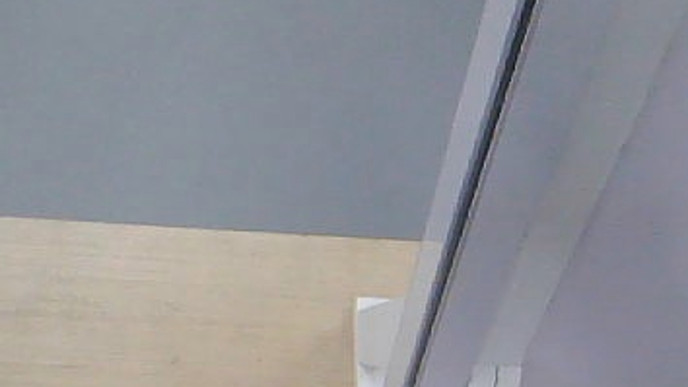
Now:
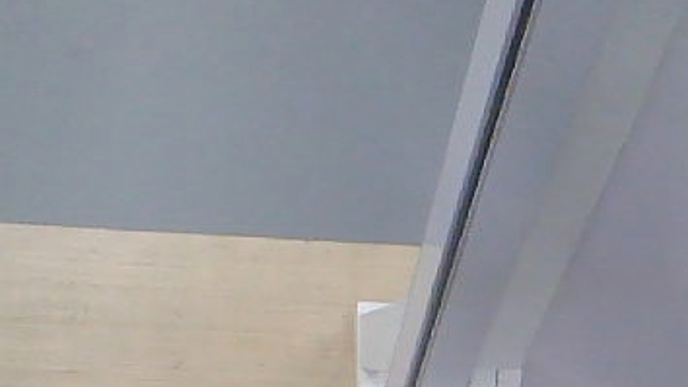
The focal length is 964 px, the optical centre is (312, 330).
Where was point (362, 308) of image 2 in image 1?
[361, 303]
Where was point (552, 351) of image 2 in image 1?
[552, 349]
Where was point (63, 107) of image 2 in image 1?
[61, 101]
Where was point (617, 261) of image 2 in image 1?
[617, 260]
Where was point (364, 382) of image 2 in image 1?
[362, 378]
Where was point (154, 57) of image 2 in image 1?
[153, 50]
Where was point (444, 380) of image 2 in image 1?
[443, 378]
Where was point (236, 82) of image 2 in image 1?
[235, 76]
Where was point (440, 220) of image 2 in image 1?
[440, 218]
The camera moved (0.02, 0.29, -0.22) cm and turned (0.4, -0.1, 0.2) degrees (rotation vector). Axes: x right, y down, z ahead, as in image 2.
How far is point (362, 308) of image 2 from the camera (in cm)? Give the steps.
In image 1: (361, 303)
Lens distortion: small
With the camera's turn undone = (361, 303) rotated by (-0.4, 0.1, -0.2) degrees = (363, 310)
Parallax in y = 310 − 308 = 2 px, too small to triangulate
Depth by eye ≈ 133.0 cm
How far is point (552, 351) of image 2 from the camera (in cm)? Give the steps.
In image 1: (552, 349)
Lens distortion: small
With the camera's turn undone = (552, 349) rotated by (-0.4, 0.1, -0.2) degrees = (554, 355)
Parallax in y = 355 − 351 = 4 px, too small to triangulate
Depth by eye ≈ 58.3 cm
